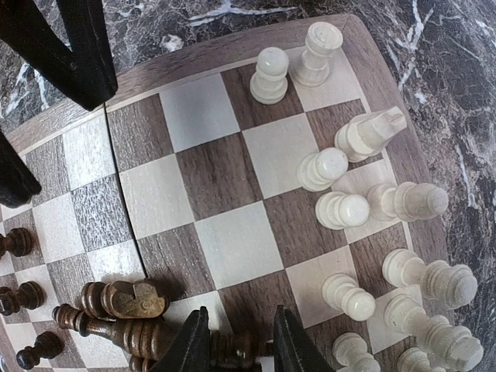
Prompt: Distance the end effector must still advance to draw level with the dark brown pawn seen at (x=18, y=242) in centimetres? Format: JSON
Response: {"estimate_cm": 1.7}

Prompt: Does the direction the gripper faces take it within 5 cm of the dark brown pawn seen at (x=18, y=242)? Format: JSON
Response: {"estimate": false}

